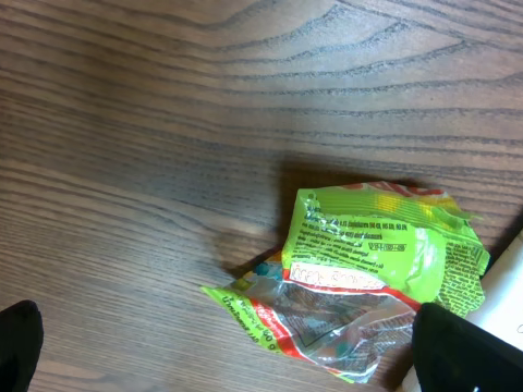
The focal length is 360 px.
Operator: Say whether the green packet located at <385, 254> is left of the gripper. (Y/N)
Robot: N.
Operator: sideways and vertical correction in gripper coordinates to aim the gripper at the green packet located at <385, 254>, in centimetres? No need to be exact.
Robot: right by 7; down by 2
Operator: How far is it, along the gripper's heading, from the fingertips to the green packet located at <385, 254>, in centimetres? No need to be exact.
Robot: 6
